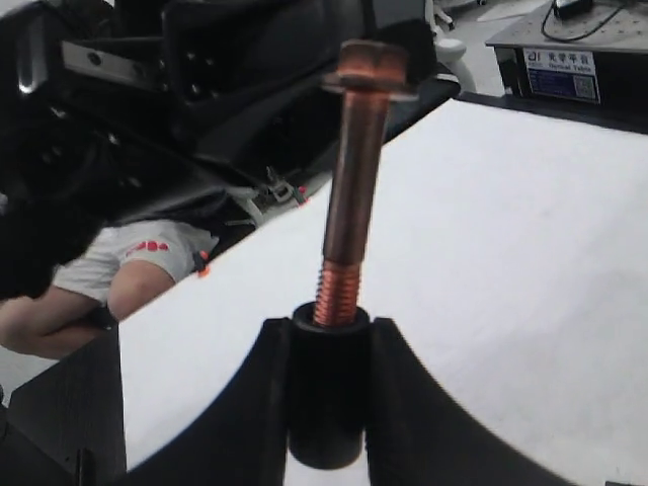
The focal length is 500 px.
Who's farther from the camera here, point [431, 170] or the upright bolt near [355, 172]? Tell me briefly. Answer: Point [431, 170] is farther.
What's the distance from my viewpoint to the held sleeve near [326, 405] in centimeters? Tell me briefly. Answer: The camera is 10.3 cm from the held sleeve near [326, 405].
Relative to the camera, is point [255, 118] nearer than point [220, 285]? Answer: Yes
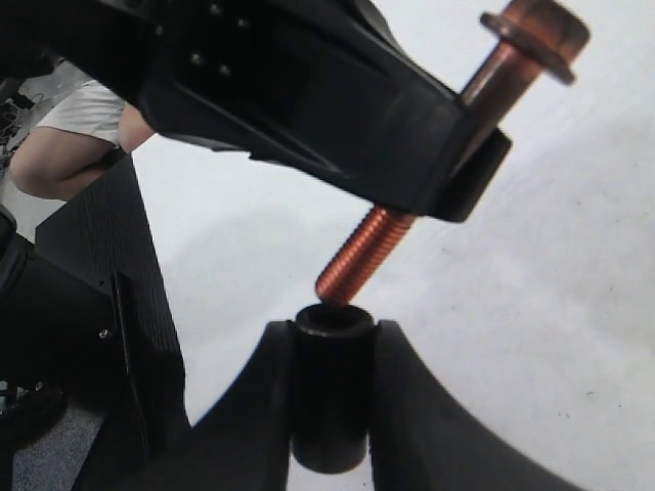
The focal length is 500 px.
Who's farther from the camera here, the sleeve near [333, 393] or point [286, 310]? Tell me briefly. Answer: Point [286, 310] is farther.
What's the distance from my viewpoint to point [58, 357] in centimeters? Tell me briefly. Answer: The camera is 41.2 cm from point [58, 357].
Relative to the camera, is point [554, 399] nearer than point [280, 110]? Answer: No
